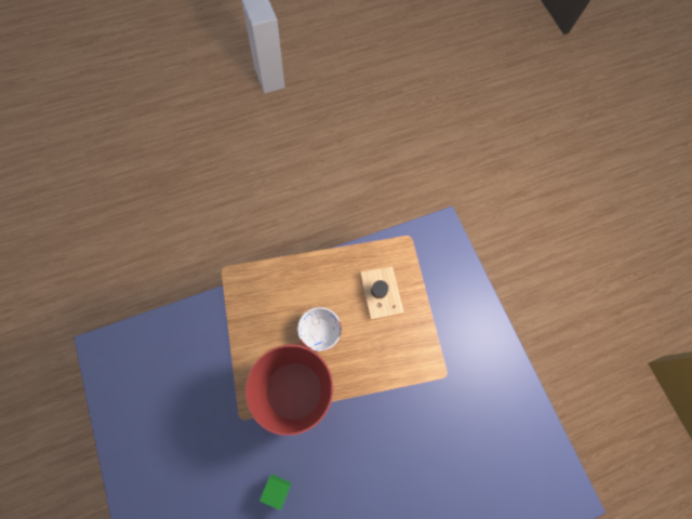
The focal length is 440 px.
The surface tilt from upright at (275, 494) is 90 degrees.
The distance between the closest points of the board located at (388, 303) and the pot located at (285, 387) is 17.1 cm.
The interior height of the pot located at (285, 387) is 14.6 cm.
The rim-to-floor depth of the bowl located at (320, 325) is 3.9 cm.
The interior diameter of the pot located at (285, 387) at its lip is 16.5 cm.
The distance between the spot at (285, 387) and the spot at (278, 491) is 21.1 cm.
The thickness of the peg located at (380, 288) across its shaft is 4.1 cm.
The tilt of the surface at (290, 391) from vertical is 90 degrees.
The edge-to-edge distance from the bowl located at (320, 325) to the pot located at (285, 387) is 2.4 cm.
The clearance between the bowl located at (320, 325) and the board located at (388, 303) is 7.7 cm.
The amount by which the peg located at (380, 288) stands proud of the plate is 2.8 cm.
